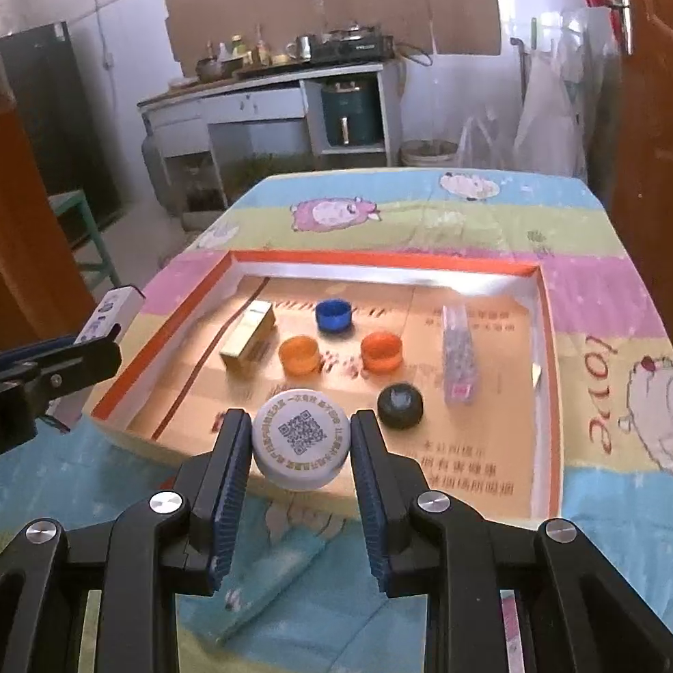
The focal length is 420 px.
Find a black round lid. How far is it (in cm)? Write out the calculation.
Pixel: (400, 410)
Edges: (400, 382), (400, 429)
Span in the image = 429 − 382 = 47 px
True span ≈ 3.0 cm
Depth = focal length × true span ÷ span in the image = 420 × 3.0 ÷ 47 = 26.8 cm
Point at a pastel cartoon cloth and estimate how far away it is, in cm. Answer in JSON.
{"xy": [324, 656], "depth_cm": 15.2}
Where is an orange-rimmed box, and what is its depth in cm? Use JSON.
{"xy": [491, 449], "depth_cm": 22.8}
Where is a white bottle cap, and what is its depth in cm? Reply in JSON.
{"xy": [302, 431], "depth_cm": 11.9}
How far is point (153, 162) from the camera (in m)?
2.26
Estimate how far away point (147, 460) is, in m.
0.27
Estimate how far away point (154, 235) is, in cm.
232.8
